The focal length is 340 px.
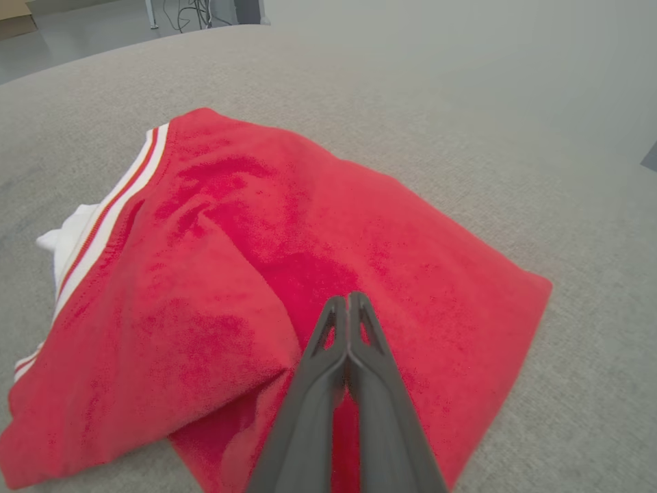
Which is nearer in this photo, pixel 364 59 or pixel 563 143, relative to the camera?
pixel 563 143

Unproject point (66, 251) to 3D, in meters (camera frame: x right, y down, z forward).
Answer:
(-0.119, 0.002, 0.154)

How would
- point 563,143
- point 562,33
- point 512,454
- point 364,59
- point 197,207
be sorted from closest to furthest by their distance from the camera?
point 512,454 → point 197,207 → point 563,143 → point 364,59 → point 562,33

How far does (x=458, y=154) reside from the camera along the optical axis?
24.3cm

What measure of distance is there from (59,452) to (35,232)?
0.146 m

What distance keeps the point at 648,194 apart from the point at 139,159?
1.087 ft

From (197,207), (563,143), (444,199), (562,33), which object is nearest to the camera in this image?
(197,207)

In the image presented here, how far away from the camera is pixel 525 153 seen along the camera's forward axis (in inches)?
9.87

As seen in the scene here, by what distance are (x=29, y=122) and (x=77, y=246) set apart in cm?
23.0

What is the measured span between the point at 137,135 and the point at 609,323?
1.077 feet

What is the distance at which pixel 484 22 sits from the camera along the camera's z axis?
524mm

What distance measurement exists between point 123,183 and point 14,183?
0.127m

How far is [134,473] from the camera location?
0.122 metres

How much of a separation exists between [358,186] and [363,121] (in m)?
0.151

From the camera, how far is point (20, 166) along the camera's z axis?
0.245 metres

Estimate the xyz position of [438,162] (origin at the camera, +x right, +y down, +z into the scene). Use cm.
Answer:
(7.8, -5.9, 23.4)

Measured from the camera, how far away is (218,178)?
0.162 meters

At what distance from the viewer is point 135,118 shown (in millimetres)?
284

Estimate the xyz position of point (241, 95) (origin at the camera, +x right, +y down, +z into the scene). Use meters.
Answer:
(-0.081, -0.141, 0.314)

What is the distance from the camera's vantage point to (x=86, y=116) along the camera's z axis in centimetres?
29.3

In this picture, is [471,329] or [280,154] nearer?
[471,329]

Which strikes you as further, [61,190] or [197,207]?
[61,190]

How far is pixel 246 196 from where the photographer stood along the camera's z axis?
0.149 meters
